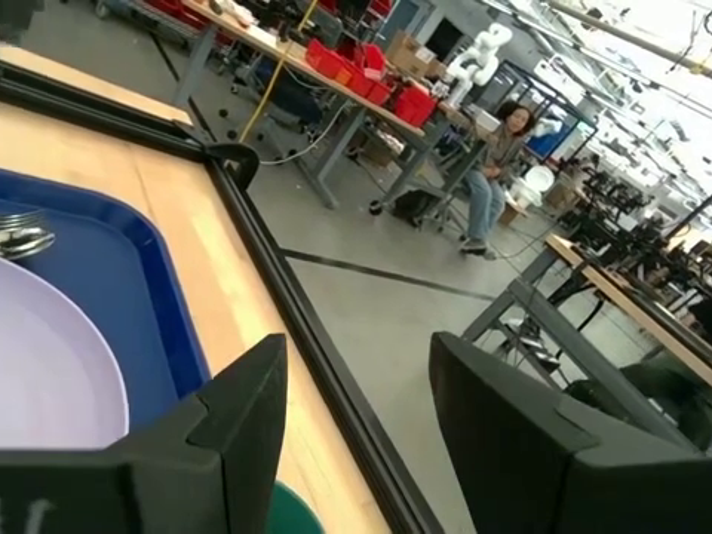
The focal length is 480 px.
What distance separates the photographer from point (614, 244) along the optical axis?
2659 millimetres

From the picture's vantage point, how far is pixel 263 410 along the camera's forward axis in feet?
0.25

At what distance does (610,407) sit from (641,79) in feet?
12.19

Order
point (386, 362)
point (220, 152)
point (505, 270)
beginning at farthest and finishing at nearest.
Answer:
point (505, 270)
point (386, 362)
point (220, 152)

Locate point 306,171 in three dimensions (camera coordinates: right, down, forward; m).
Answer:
(-0.379, -0.714, 3.566)

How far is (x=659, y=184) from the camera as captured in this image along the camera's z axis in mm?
4621

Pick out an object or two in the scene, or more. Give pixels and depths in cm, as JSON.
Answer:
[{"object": "cup", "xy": [297, 511], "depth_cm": 23.2}, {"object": "dark frame rail", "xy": [309, 341], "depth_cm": 48.6}]

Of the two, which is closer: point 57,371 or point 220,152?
point 57,371

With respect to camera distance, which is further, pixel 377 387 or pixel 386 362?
pixel 386 362

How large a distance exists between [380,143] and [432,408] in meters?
2.49

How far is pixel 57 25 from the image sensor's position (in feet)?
9.69

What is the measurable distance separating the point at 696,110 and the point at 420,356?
370.9 cm

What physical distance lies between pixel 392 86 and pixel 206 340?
2970 millimetres

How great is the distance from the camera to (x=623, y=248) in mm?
2667

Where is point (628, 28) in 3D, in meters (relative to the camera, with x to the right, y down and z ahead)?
(2.485, -2.188, 4.620)

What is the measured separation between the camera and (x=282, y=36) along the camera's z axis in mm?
2700

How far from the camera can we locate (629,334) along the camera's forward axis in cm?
365.3

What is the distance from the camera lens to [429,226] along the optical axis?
14.652ft
